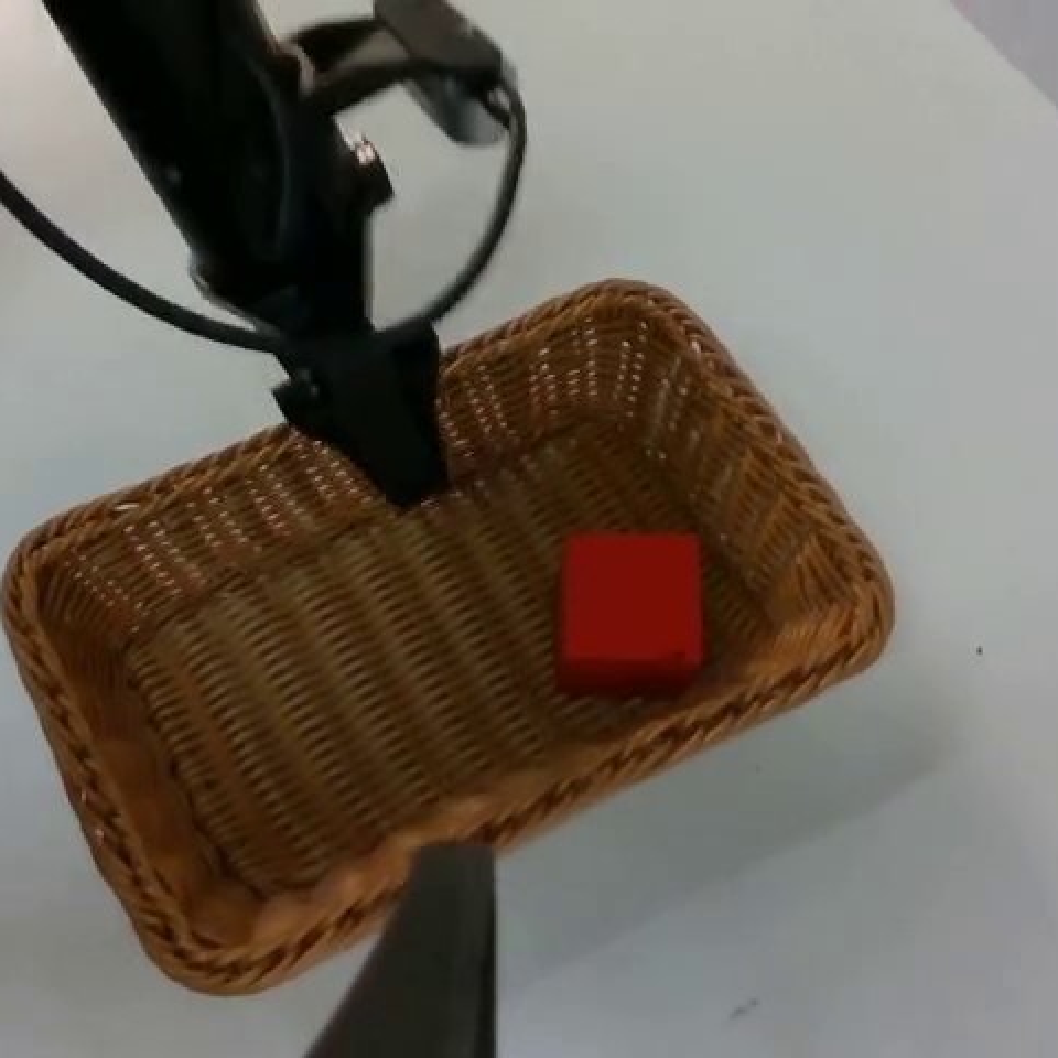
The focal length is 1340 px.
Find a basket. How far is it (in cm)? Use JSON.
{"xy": [292, 677], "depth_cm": 53.9}
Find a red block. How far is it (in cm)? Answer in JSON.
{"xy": [629, 622], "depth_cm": 49.1}
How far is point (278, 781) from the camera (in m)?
0.519
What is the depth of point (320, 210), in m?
0.405
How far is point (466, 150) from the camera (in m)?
0.685
